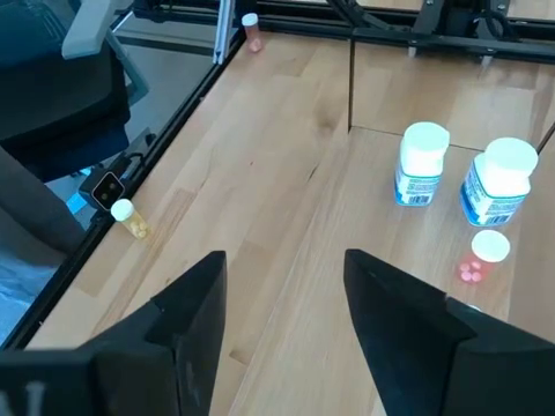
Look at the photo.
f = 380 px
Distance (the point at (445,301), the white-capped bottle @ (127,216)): 16.9in
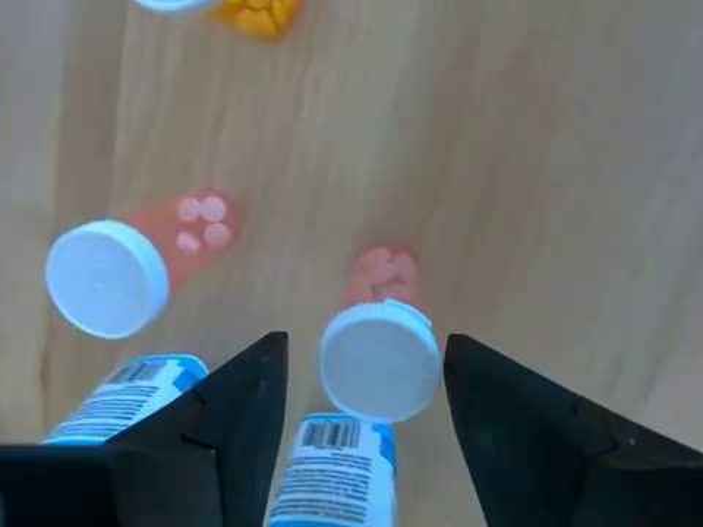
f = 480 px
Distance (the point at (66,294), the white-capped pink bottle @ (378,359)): 2.9in
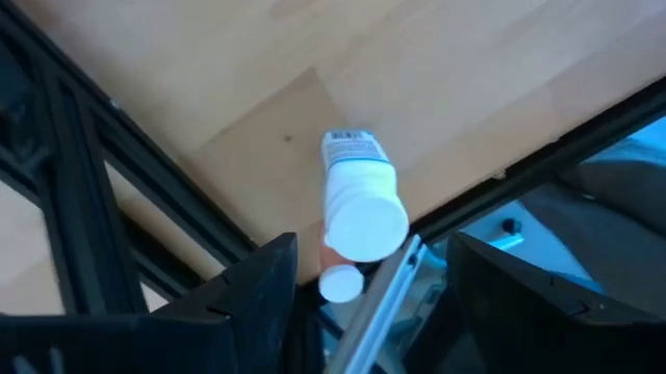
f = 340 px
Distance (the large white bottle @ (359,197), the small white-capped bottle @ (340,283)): 2.9in
